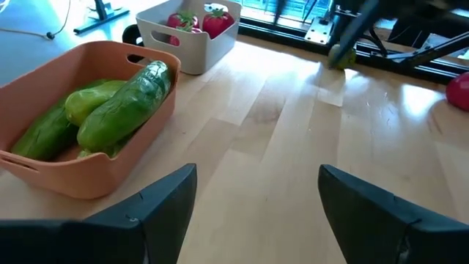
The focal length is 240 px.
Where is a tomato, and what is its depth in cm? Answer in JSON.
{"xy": [218, 20], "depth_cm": 48.7}
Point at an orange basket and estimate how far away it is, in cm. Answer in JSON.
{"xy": [86, 178], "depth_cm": 21.3}
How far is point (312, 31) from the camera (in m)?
0.585
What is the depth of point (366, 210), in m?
0.071
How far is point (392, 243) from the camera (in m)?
0.062
